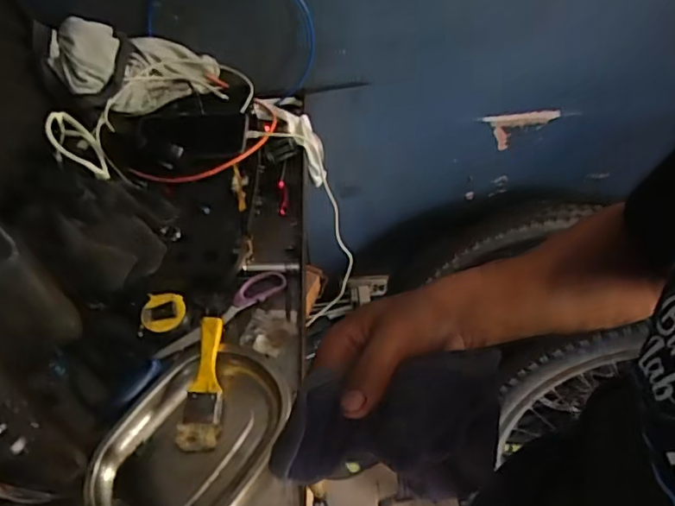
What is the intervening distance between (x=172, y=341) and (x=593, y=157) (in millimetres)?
840

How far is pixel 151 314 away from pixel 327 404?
411 millimetres

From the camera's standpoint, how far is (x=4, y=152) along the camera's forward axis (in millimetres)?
696

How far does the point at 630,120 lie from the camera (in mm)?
1029

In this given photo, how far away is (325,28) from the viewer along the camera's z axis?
0.89m

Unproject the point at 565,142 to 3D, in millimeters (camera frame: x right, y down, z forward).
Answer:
(420, -202, 1057)

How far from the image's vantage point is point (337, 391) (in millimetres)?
339

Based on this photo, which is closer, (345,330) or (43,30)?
(345,330)

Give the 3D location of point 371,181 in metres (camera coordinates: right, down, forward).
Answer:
(0.067, -0.140, 1.133)

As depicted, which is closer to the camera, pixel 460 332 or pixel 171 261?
pixel 460 332

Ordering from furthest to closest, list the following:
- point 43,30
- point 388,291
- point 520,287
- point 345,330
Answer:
point 388,291 > point 43,30 > point 520,287 > point 345,330

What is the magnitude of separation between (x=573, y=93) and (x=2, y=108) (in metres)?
0.89

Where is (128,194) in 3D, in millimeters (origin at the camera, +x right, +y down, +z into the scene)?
(-262, -73, 721)

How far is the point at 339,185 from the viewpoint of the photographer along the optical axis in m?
1.11

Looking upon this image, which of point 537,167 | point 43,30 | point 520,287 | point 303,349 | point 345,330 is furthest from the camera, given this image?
point 537,167

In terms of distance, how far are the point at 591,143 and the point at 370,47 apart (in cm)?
45.3

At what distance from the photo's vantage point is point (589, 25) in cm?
101.6

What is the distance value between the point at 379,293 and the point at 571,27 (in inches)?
27.86

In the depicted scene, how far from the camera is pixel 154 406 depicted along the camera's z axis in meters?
0.63

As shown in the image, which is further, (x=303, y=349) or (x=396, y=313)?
(x=303, y=349)

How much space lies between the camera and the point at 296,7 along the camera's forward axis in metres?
0.83

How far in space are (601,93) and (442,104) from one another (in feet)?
0.90

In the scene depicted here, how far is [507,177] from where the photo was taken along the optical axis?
112.6 cm
